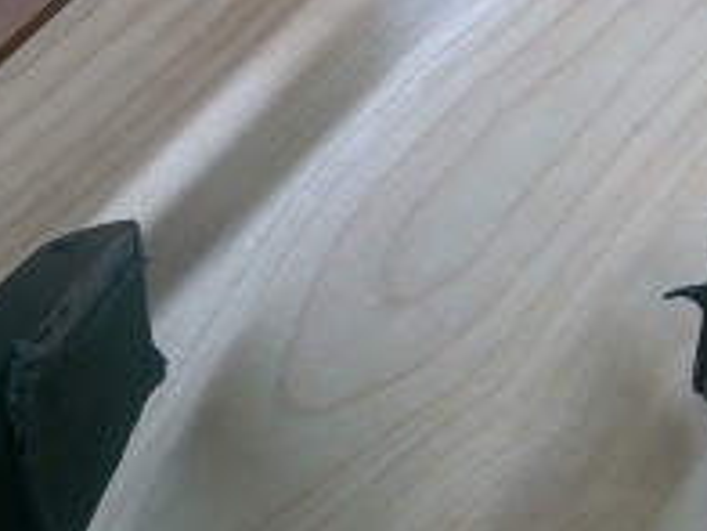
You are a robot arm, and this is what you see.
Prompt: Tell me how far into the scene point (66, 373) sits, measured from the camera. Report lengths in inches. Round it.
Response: 3 in

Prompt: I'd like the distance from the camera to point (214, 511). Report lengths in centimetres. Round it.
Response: 11 cm

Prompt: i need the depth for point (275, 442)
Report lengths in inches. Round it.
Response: 4 in

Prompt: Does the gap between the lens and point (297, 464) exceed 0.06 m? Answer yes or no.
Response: yes

